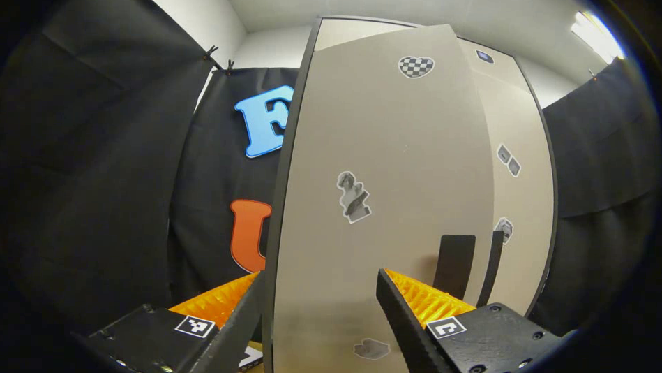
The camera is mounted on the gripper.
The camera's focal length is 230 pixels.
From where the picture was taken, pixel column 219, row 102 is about 65 centimetres away.
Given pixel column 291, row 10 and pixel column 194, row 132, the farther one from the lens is pixel column 291, row 10.
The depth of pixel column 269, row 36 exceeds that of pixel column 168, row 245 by 75 centimetres.
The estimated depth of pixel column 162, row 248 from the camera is 51 centimetres.
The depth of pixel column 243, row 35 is 127 centimetres.
